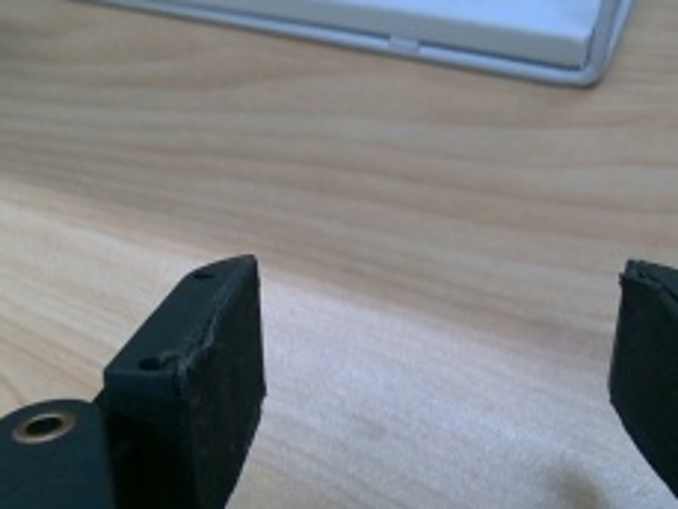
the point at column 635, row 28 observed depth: 20 centimetres
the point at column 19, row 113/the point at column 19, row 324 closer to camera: the point at column 19, row 324
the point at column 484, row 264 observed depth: 15 centimetres
